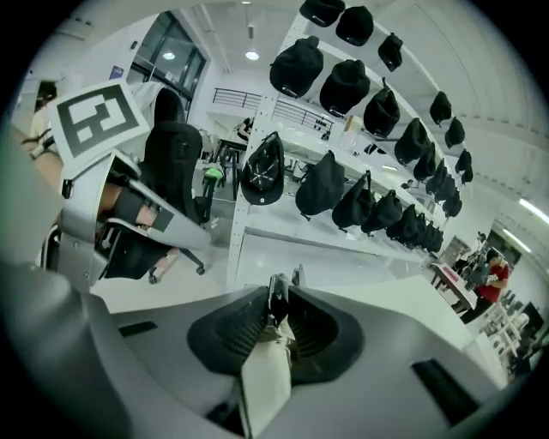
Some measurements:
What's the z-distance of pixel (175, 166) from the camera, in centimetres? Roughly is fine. 44 cm
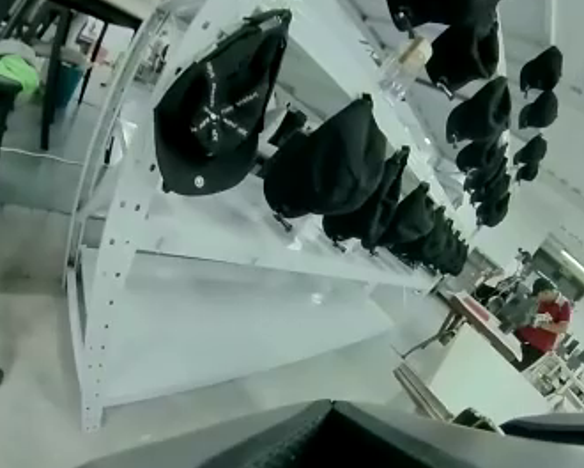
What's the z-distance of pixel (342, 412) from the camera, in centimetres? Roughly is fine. 9 cm
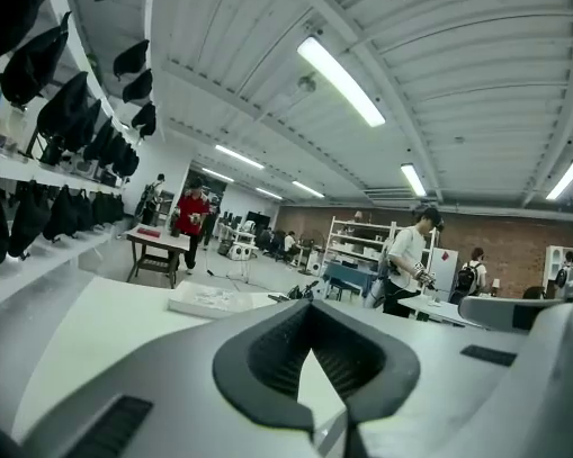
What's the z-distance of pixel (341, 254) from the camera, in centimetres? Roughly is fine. 480 cm
